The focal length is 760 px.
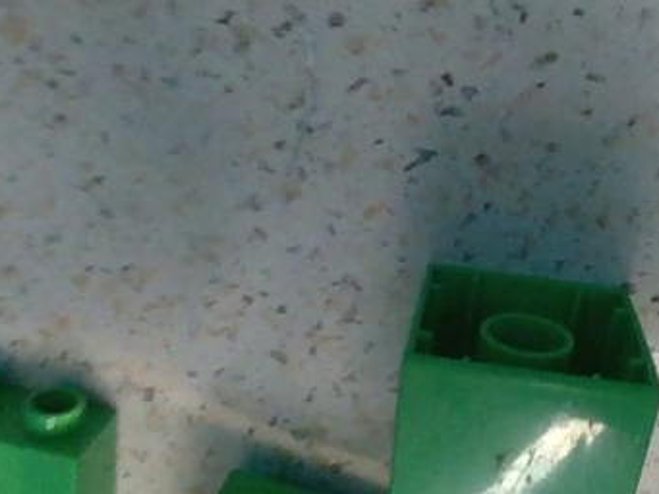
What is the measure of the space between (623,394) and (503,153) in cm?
4.1

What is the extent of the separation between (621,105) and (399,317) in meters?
0.047

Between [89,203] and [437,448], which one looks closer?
[437,448]

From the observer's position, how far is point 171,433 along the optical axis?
14.0 centimetres

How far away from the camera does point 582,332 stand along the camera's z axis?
112 millimetres

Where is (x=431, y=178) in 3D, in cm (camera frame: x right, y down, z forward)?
(1.6, -1.0, 11.4)

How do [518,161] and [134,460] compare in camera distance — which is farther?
[134,460]

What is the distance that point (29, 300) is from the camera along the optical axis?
13.6 cm

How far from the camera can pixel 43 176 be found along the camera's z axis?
0.419 feet

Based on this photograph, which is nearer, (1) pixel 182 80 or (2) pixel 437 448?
(2) pixel 437 448

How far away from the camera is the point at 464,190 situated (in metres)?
0.113

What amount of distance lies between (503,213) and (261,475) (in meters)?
0.065

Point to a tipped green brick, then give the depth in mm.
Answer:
(522, 444), 90 mm

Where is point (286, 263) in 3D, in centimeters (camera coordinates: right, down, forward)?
(-0.6, 0.3, 12.4)

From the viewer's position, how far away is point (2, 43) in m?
0.121

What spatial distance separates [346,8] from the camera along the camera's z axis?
10.8cm

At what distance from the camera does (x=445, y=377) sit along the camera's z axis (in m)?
0.089
